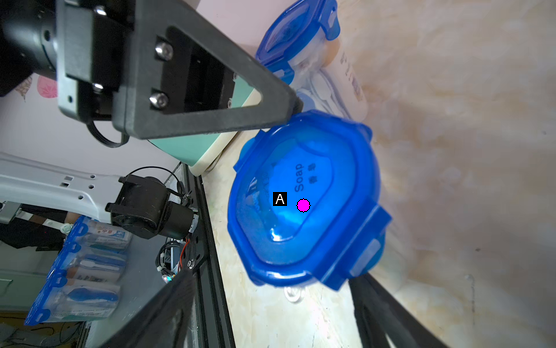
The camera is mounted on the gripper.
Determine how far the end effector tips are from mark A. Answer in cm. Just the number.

3.8

